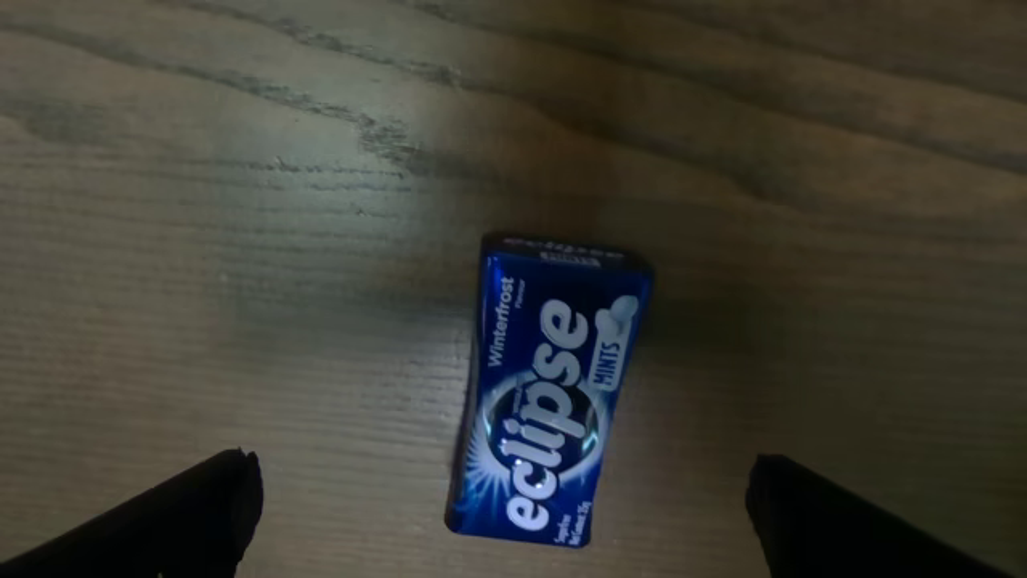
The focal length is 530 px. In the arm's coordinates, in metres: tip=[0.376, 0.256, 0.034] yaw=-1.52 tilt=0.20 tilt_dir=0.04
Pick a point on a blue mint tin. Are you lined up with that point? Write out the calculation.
Blue mint tin: pixel (549, 390)
Where the gripper would land: (512, 403)
Offset right in the picture ≈ 0.008 m
Offset up in the picture ≈ 0.003 m
Picture right, in the arm's axes = (cos(yaw), sin(yaw)) = (cos(-1.52), sin(-1.52)) = (0.051, -0.999)
Picture up, in the arm's axes = (-sin(yaw), cos(yaw)) = (0.999, 0.051)
Move = offset right · picture right + offset up · picture up = 0.008 · (0.051, -0.999) + 0.003 · (0.999, 0.051) = (0.003, -0.008) m
Goal = tip + move = (0.376, 0.256) + (0.003, -0.008) = (0.379, 0.248) m
Length of the move = √(0.003² + (-0.008)²) = 0.009 m
Lined up (within 0.02 m)? 0.009 < 0.02, so yes
